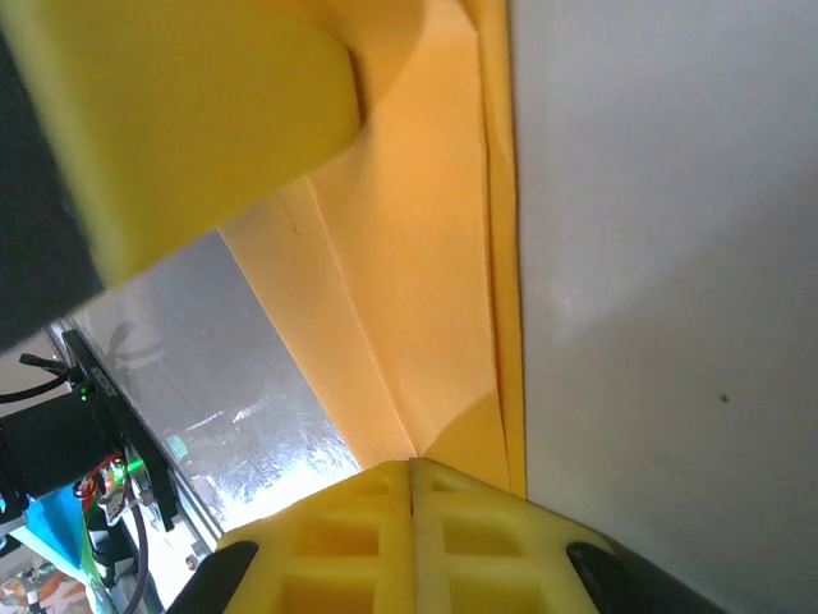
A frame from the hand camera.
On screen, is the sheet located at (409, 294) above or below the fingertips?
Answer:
Above.
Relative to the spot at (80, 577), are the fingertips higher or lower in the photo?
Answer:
Higher.
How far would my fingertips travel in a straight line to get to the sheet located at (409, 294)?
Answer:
1.5 inches.
